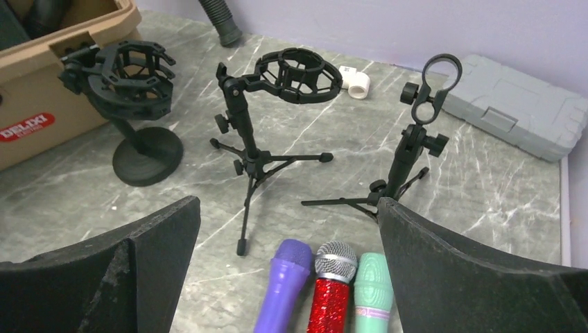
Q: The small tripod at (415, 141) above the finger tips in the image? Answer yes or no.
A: Yes
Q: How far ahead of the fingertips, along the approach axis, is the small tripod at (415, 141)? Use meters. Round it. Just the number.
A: 0.10
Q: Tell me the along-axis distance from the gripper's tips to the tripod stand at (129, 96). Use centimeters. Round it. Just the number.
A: 19
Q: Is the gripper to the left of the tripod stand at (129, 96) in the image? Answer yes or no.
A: No
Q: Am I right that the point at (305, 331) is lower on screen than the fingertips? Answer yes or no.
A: Yes
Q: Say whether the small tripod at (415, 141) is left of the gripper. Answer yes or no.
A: No
